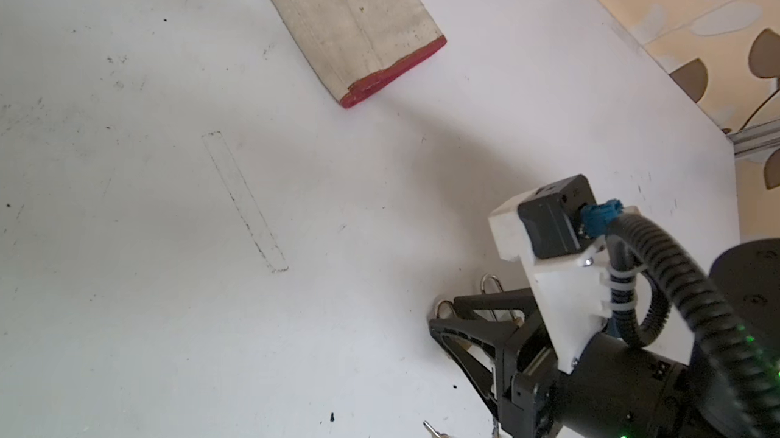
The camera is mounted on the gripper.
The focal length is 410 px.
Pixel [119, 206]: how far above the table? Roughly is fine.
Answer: 0 mm
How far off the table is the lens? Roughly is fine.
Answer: 249 mm
